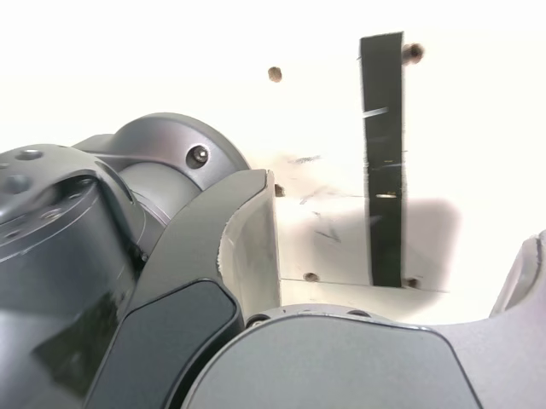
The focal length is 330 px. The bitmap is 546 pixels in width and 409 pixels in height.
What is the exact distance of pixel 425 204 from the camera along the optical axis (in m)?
0.18

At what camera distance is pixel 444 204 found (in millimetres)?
182

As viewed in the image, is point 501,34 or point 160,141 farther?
point 160,141

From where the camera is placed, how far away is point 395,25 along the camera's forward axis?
0.14 m

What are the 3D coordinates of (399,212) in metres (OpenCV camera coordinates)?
(0.075, 0.004, 0.192)

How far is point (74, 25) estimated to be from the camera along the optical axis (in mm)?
187

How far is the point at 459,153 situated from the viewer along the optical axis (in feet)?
0.54

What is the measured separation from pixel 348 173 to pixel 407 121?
41mm

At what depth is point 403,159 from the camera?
0.576 ft

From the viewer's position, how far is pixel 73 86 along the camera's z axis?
20.9 cm

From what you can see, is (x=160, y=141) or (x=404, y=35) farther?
(x=160, y=141)

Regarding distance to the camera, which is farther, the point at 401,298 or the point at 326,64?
the point at 401,298

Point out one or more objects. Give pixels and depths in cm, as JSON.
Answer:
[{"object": "narrow black strip", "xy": [382, 161], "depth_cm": 17.9}]

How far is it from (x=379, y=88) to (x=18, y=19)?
0.21 m

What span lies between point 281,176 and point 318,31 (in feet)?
0.27

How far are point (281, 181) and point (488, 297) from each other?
148mm

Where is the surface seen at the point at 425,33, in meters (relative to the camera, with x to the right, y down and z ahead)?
(0.067, -0.075, 0.144)

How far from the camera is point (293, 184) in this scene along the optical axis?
0.20 metres
